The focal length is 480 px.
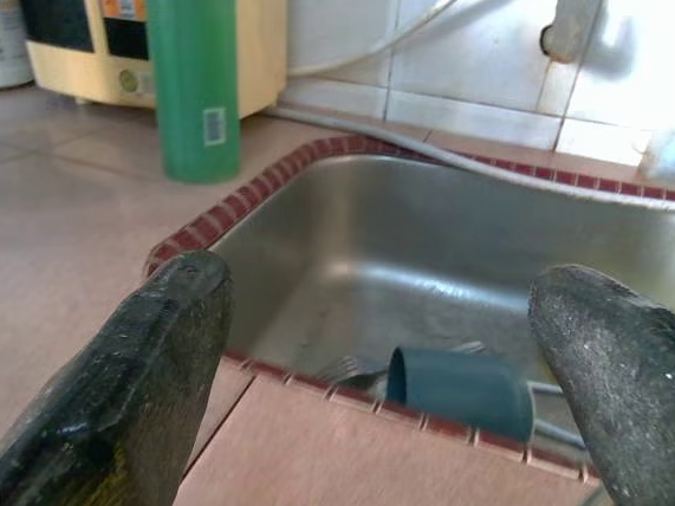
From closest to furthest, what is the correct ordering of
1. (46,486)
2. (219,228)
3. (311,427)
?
(46,486) < (311,427) < (219,228)

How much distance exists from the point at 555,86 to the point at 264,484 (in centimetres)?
48.0

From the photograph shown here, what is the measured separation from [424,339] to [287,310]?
0.457ft

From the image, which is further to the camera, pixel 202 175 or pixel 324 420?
pixel 202 175

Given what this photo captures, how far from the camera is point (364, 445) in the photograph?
18.1 cm

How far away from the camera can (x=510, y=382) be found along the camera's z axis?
33.9 cm

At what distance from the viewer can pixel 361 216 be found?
19.55 inches

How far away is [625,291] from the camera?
0.263 feet

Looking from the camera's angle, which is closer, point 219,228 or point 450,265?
point 219,228

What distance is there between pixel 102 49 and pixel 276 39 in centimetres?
16.4

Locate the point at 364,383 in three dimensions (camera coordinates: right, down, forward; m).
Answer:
(0.024, 0.113, 0.409)

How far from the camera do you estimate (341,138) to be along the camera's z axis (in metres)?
0.485

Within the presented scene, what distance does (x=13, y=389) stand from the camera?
19.4 centimetres

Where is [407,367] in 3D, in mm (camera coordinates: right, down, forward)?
(50, 80, 333)

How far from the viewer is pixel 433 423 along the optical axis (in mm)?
191

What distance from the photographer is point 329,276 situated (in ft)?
1.640

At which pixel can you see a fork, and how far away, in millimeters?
(351, 369), 426 millimeters

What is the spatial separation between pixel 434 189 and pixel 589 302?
0.406 meters
